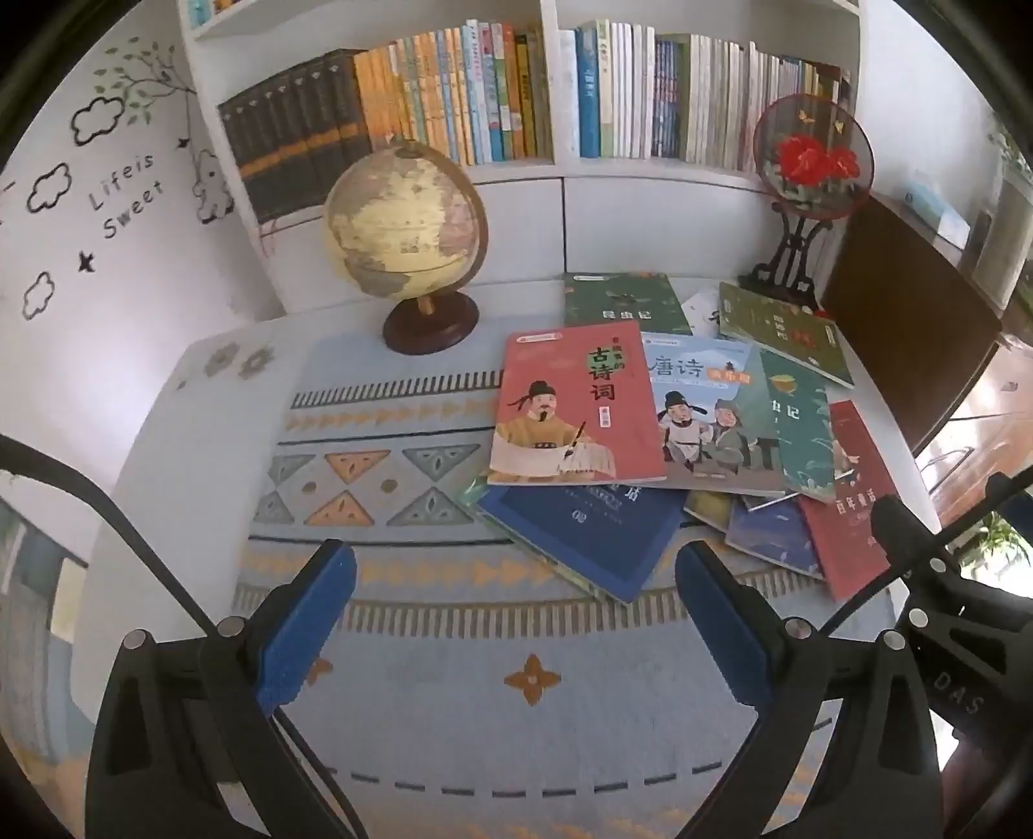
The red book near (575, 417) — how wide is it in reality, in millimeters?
163 mm
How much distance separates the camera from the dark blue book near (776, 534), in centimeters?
30.4 cm
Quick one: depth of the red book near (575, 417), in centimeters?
39.8 cm
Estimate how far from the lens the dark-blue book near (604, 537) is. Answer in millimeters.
329 mm
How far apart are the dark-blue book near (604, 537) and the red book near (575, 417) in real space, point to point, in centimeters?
12.7 cm
